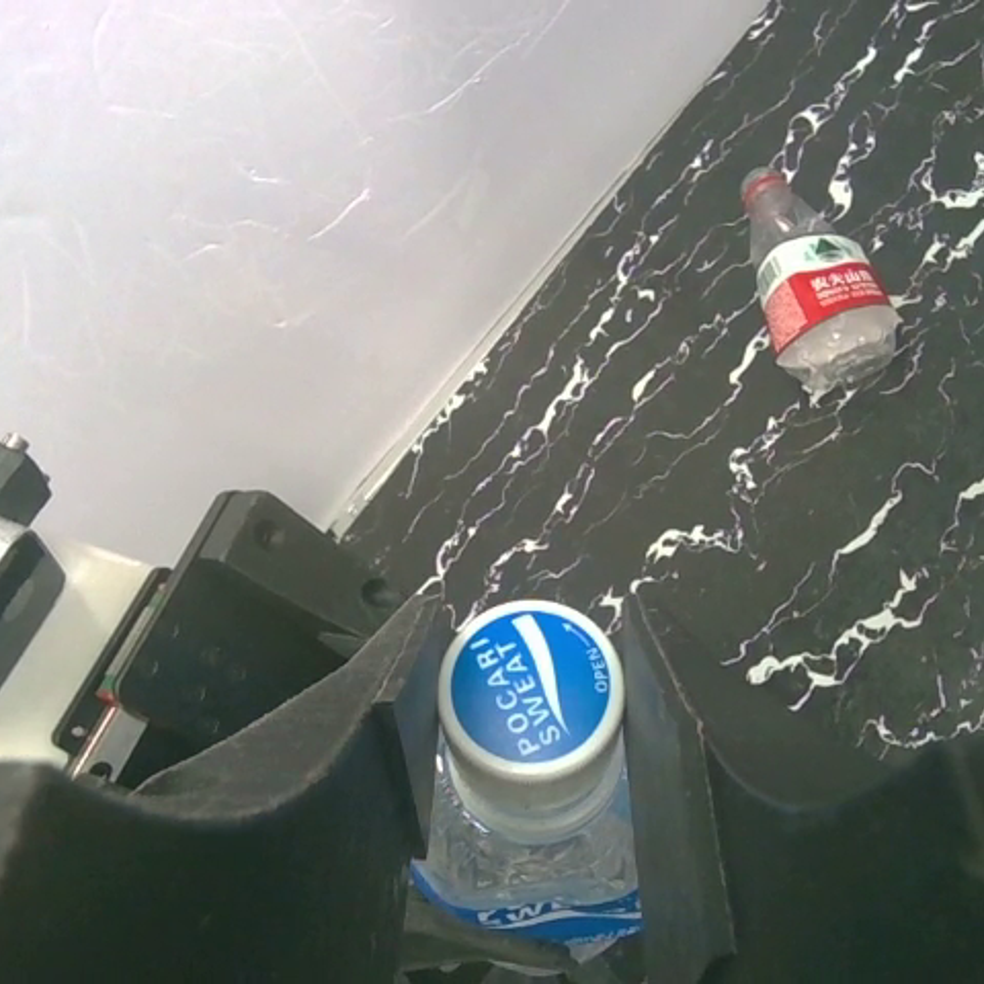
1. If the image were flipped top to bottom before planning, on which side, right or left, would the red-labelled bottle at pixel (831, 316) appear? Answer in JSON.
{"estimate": "right"}
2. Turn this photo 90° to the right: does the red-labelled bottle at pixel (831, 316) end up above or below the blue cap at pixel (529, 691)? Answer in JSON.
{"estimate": "below"}
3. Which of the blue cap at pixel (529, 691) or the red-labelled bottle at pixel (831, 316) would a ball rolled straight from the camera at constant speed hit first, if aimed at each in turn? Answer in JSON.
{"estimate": "the blue cap"}
